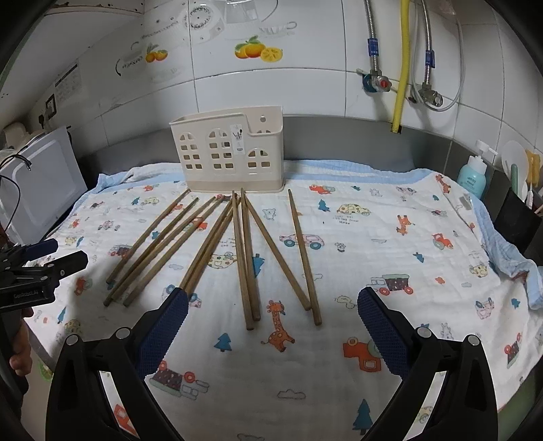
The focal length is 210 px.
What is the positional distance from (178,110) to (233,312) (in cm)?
46.5

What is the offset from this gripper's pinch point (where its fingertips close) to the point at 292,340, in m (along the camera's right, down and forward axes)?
(0.018, 0.061, 0.039)

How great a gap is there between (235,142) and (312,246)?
19.8cm

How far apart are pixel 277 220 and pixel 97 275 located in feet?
0.95

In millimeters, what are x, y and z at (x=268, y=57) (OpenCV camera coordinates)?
(-4, -358, 323)

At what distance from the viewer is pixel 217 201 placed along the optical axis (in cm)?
33.9

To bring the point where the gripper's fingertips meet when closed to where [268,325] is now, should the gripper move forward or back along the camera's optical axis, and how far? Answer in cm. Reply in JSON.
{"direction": "forward", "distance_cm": 5.2}

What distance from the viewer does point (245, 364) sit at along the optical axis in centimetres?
15.3

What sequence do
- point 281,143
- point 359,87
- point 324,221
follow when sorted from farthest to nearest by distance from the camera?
point 359,87 > point 281,143 > point 324,221

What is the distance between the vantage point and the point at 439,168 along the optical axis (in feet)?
1.31

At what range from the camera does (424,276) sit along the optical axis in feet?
0.66

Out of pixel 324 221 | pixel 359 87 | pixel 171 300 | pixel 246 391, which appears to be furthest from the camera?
pixel 359 87

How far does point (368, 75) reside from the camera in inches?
12.28

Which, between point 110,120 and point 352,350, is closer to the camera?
point 352,350

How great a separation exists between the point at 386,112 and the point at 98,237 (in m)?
0.66

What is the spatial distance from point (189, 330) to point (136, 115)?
21.28 inches

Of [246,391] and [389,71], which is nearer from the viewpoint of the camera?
[246,391]

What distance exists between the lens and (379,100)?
0.35 m

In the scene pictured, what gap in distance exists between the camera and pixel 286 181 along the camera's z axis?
15.40 inches

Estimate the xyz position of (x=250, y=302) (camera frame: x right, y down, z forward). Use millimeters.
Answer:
(-20, 70, 197)

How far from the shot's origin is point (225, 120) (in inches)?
11.06

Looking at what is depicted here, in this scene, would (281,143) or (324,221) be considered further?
(281,143)

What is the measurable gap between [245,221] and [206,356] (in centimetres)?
18.3

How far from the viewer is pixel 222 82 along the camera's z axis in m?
0.36

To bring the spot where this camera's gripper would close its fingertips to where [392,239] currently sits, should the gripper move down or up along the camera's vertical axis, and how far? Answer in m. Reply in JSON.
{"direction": "up", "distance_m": 0.024}

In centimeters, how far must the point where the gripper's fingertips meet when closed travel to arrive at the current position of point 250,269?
10.1

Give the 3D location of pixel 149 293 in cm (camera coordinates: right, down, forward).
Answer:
(-14.4, 7.5, 21.0)
